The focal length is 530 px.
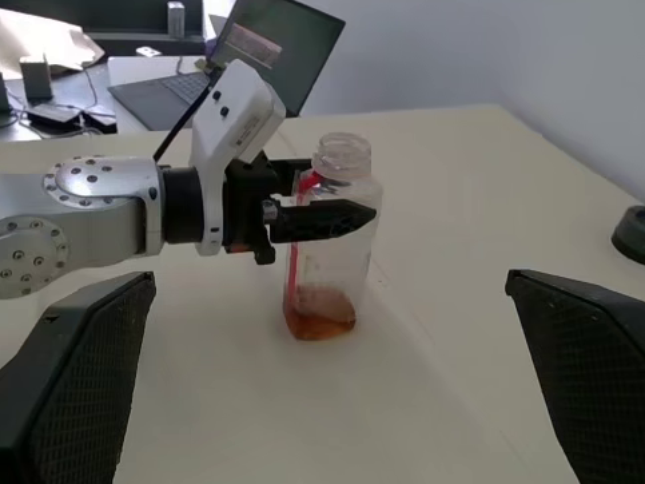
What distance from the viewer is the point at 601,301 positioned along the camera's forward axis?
0.080 m

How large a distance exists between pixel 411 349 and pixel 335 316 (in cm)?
6.9

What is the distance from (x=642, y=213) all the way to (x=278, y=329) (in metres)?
0.442

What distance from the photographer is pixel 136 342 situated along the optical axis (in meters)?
0.091

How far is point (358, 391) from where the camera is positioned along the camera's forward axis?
39.2 cm

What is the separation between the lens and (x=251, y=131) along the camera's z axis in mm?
310

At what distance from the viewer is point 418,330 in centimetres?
45.2

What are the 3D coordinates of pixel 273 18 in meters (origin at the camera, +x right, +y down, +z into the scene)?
(-0.098, -0.442, 1.031)

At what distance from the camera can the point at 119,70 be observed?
3.503 feet

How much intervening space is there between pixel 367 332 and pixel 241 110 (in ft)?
0.724

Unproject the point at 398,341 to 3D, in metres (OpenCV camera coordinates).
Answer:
(0.061, 0.081, 0.438)

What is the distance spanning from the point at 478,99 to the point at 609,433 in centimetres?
90.9

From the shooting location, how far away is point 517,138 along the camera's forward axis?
0.802m

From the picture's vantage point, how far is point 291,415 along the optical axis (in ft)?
1.200

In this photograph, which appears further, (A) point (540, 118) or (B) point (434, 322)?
(A) point (540, 118)

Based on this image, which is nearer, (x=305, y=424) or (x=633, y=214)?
(x=305, y=424)

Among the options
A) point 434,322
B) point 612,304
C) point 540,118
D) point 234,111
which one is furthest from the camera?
point 540,118

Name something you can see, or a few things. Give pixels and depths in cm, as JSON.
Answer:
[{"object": "little drink", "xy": [319, 313], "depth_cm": 41.4}]
